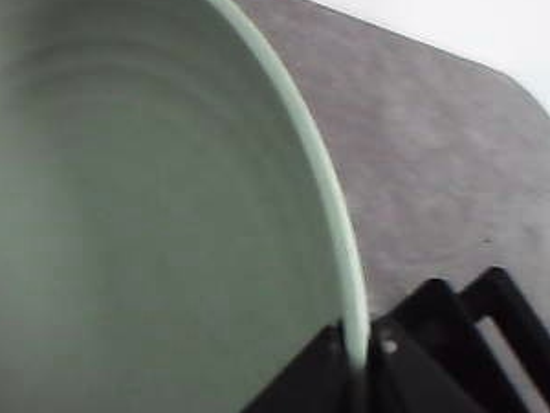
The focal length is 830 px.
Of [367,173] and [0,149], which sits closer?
[0,149]

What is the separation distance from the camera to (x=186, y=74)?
0.597 feet

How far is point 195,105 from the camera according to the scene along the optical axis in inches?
7.19

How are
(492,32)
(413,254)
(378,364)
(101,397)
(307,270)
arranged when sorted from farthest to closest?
(492,32) → (413,254) → (101,397) → (307,270) → (378,364)

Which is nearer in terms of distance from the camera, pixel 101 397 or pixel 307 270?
pixel 307 270

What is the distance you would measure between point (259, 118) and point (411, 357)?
7.0cm

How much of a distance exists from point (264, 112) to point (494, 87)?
2.759ft

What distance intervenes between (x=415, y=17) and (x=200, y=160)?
72.1 centimetres

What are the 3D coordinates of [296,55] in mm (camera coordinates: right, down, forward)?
(17, -124, 682)

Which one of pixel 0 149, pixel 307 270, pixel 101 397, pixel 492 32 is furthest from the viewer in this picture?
pixel 492 32

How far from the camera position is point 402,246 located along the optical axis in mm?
579

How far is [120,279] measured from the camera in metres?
0.196

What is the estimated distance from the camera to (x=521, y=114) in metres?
0.949

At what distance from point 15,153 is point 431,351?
272mm

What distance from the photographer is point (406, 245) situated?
1.917 feet

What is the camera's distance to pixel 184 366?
185 mm

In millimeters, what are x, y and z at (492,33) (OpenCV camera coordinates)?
(249, -198, 930)

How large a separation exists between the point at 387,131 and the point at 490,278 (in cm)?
25.9

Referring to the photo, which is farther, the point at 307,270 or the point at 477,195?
the point at 477,195

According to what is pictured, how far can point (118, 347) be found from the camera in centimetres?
19.5

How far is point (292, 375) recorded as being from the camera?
0.110 metres

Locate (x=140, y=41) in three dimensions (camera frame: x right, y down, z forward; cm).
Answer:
(-3.0, -3.7, 18.8)

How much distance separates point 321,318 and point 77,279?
7.0 cm
